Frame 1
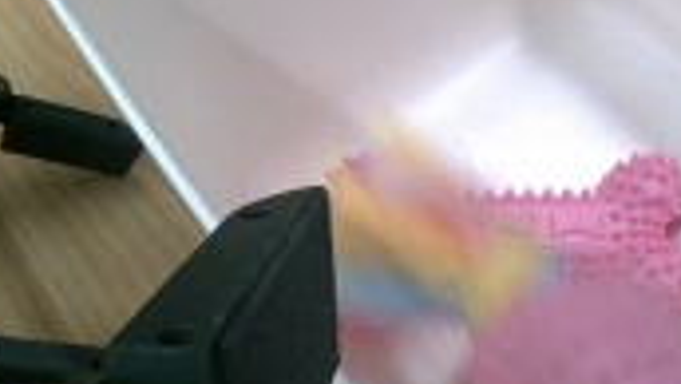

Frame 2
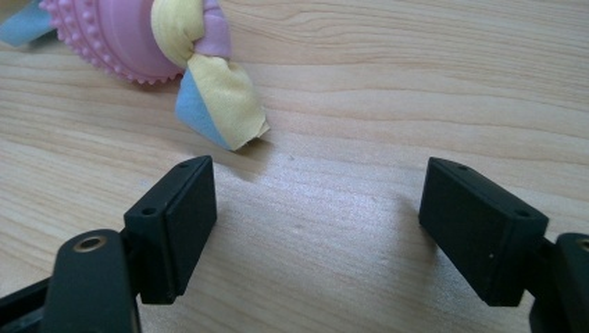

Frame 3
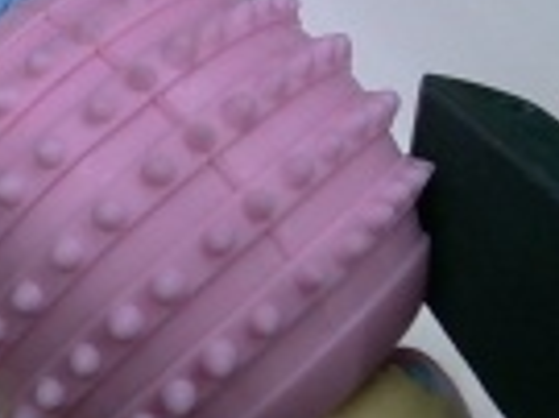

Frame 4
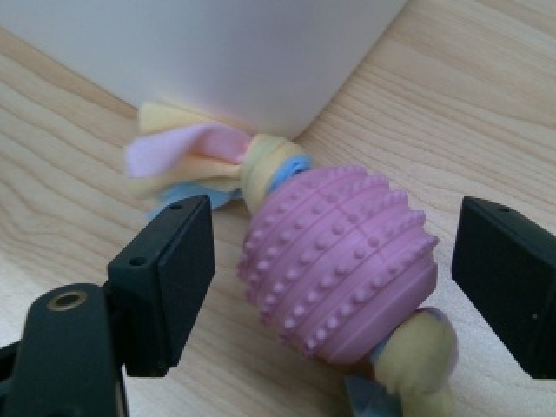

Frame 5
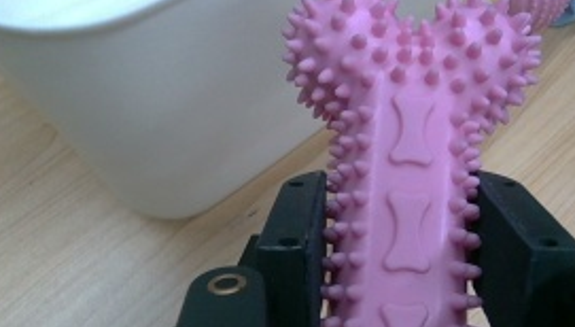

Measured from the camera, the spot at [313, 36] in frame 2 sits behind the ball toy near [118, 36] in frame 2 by 5 centimetres.
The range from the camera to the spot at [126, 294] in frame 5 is 23 centimetres.
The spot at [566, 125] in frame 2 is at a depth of 12 centimetres.
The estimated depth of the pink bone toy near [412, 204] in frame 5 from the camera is 8 centimetres.
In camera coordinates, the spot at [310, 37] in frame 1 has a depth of 27 centimetres.
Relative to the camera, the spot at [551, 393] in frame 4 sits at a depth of 12 centimetres.
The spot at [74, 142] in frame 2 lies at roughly 12 centimetres from the camera.
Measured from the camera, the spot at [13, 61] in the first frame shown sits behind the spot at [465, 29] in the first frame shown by 6 centimetres.
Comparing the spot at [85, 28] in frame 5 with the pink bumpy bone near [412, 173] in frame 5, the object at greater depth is the spot at [85, 28] in frame 5.
